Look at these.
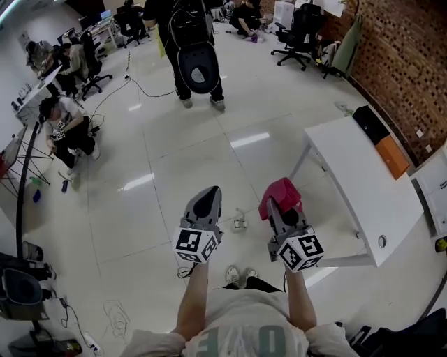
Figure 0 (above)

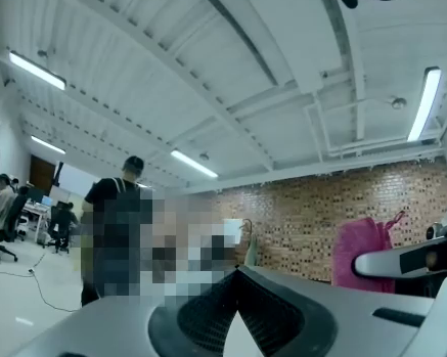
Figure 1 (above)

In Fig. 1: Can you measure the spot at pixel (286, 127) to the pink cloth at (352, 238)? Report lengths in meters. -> 2.57m.
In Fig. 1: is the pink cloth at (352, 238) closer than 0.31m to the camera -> Yes.
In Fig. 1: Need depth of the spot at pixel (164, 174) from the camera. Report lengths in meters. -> 4.97m.
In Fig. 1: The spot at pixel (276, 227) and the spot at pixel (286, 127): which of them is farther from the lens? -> The spot at pixel (276, 227).
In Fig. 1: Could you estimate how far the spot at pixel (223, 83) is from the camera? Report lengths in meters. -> 1.87m.
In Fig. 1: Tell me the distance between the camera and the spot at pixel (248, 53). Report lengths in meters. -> 1.44m.
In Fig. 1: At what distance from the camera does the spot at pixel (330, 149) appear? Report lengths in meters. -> 2.18m.
